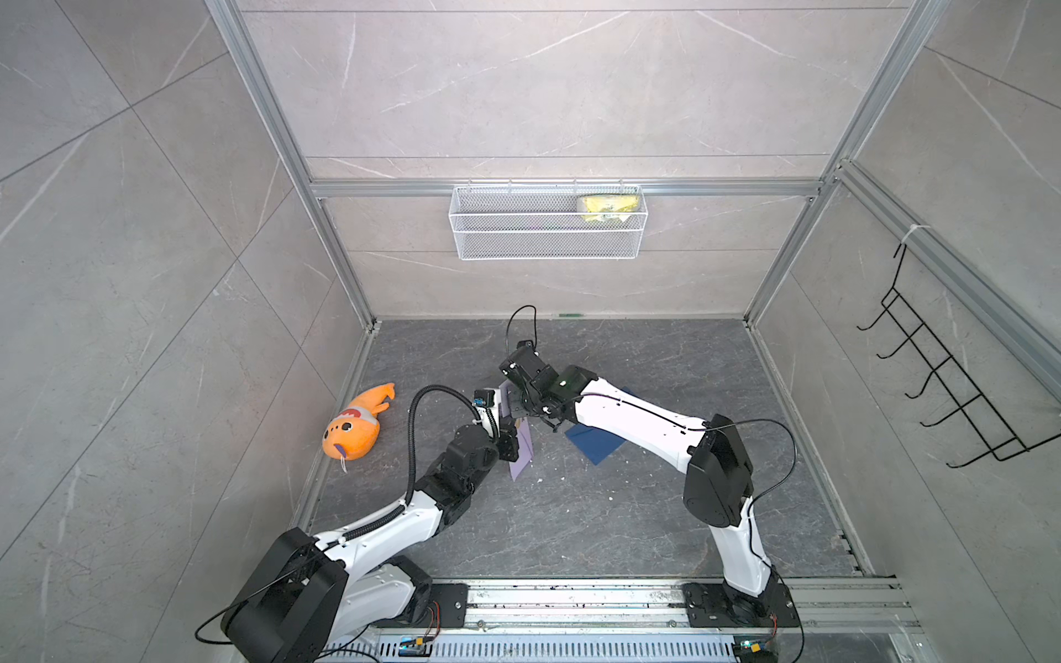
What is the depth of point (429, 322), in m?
1.226
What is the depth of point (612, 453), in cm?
94.9
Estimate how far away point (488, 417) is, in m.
0.688
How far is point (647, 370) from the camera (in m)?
1.109
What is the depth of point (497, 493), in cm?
89.2
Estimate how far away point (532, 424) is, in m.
1.002
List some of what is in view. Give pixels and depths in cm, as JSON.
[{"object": "orange fish plush toy", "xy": [351, 434], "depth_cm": 88.3}]
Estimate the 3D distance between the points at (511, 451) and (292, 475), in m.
0.534
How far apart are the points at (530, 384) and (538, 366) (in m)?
0.035
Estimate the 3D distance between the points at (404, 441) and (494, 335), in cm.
39.8
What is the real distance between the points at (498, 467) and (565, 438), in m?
0.175
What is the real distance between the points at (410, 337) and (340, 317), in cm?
19.5
